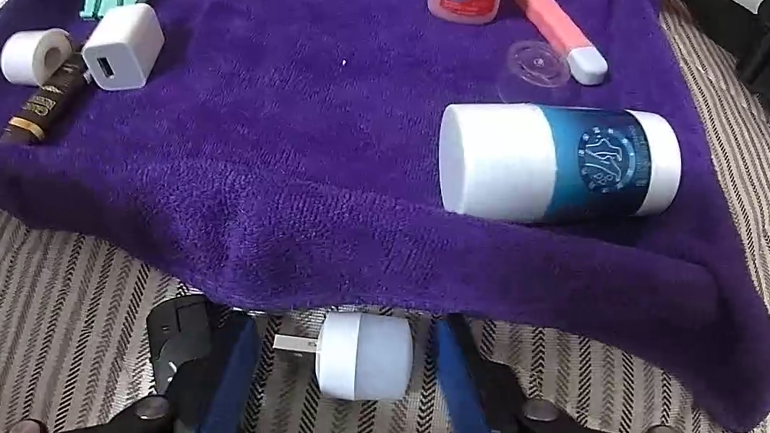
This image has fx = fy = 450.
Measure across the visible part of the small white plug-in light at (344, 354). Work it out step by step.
True size ≈ 2.2 cm
Edges: (344, 311), (344, 400)
Size in pixels = 400 - 311 = 89 px
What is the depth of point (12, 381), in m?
0.116
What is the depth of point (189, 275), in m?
0.119
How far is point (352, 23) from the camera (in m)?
0.189
